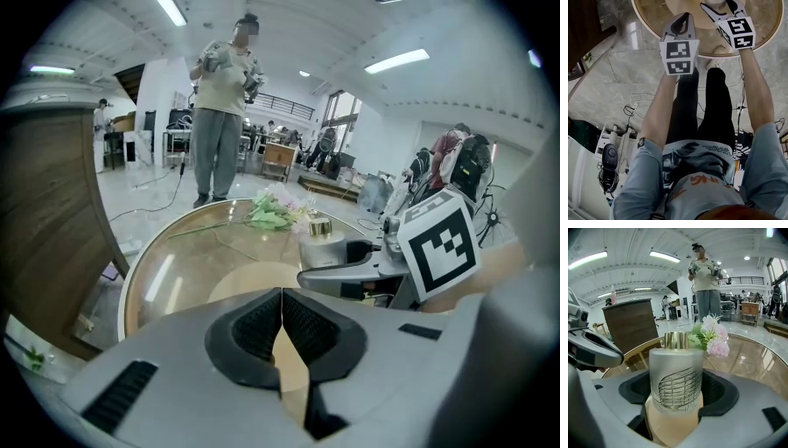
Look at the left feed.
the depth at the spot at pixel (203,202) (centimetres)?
115.4 centimetres

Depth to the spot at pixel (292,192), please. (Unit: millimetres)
2373 millimetres

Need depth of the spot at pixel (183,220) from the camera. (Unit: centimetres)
26.9 centimetres

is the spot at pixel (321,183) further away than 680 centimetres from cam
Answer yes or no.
No

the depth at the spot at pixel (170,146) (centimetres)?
220.1 centimetres

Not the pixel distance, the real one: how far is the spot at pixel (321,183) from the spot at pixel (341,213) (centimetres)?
126.5 centimetres

